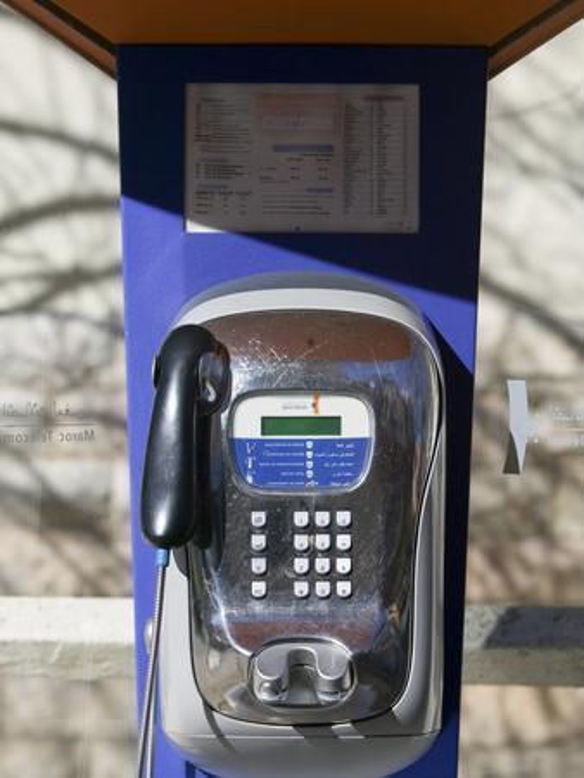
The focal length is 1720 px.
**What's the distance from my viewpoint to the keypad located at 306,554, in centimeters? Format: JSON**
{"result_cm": 159.9}

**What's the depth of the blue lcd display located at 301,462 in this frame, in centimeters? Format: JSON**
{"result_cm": 161.0}

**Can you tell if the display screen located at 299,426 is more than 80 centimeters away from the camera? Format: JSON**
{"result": true}

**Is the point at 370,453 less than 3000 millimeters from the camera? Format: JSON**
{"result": true}

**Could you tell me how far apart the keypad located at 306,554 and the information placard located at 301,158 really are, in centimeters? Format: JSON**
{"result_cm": 42.6}

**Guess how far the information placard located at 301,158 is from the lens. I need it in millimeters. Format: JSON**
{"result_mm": 1769}

